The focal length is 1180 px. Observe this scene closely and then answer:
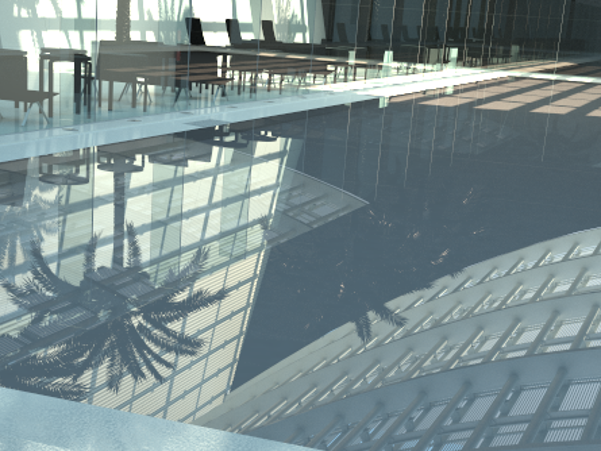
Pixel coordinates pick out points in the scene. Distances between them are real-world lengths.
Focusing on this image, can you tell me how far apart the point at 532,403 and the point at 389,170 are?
788 centimetres

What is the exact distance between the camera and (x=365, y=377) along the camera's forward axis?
5.43 meters

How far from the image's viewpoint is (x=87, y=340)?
568cm

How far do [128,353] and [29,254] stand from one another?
7.34ft

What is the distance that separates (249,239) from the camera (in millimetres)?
8553

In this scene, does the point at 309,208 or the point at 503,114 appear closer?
the point at 309,208

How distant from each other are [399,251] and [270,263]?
116 centimetres

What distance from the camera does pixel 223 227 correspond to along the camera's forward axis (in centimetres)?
896

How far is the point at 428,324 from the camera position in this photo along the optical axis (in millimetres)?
6498

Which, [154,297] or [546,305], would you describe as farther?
[546,305]

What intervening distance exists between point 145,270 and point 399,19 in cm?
2239

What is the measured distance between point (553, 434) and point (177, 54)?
13.4m

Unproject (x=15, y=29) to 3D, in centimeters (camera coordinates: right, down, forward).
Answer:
(-316, -215, 1340)

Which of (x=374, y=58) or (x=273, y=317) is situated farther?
(x=374, y=58)

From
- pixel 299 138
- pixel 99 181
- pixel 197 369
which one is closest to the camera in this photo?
pixel 197 369

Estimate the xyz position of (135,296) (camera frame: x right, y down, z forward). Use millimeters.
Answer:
(-930, 400, 6638)

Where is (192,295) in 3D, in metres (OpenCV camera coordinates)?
(-0.62, 0.40, 6.77)

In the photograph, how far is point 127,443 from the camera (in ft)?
14.1

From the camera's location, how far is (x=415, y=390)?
5286mm

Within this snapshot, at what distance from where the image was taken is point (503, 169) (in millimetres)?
13843

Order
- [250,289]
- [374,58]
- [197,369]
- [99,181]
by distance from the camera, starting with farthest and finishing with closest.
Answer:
[374,58]
[99,181]
[250,289]
[197,369]

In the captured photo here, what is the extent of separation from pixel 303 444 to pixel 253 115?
14130 mm

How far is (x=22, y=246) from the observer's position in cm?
775
